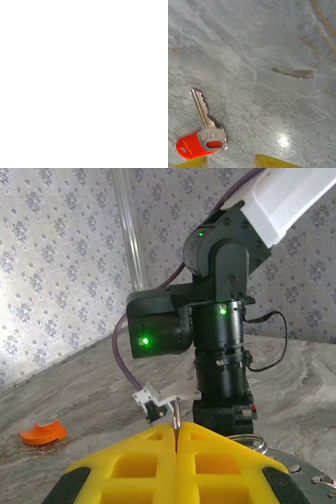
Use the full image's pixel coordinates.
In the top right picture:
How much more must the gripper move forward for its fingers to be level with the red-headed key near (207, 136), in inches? 1.4 in
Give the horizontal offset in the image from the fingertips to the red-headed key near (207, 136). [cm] Left by 1.8 cm
